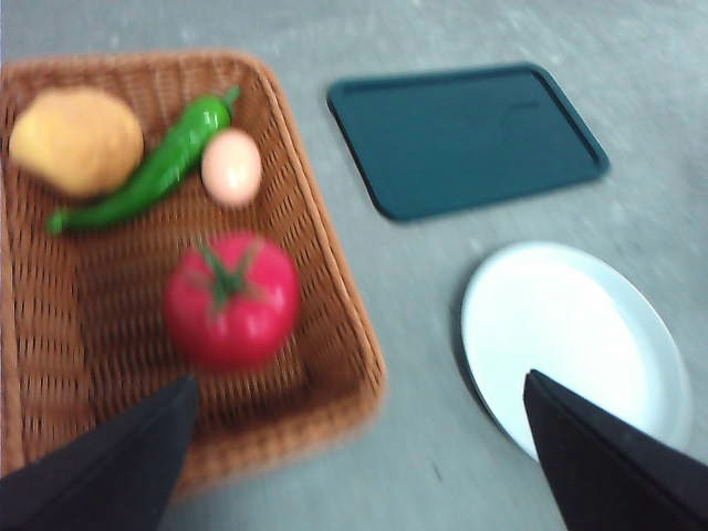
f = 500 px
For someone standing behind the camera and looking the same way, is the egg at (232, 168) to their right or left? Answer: left
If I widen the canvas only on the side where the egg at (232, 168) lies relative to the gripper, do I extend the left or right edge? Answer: left
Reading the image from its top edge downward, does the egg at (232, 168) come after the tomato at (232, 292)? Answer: no
